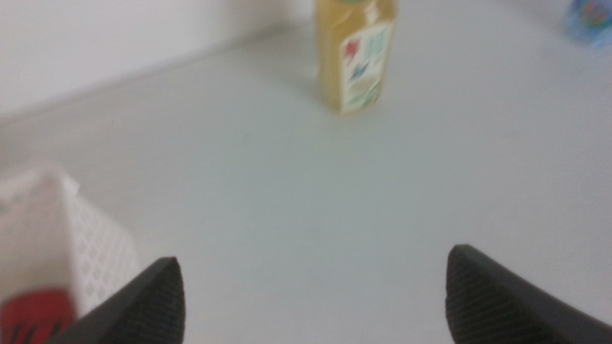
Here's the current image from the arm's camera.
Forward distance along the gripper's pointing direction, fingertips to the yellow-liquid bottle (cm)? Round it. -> 27 cm
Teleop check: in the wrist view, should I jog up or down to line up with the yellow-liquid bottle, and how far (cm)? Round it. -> up by 5 cm
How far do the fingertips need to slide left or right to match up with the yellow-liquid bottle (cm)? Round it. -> right by 4 cm
